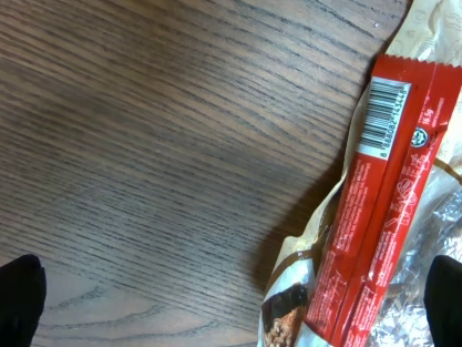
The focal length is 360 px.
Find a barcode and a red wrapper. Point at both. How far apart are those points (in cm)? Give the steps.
Barcode: pixel (388, 91), depth ≈ 14.8 cm
Red wrapper: pixel (414, 88), depth ≈ 14.4 cm
Offset in the image plane ≈ 0.9 cm
Depth offset = 14.8 − 14.4 = 0.4 cm
Straight-line distance = √(offset in the image plane² + depth offset²) = √(0.9² + 0.4²) = 1.0 cm
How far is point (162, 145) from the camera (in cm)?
16.2
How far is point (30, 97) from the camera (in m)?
0.15
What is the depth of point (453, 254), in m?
0.15
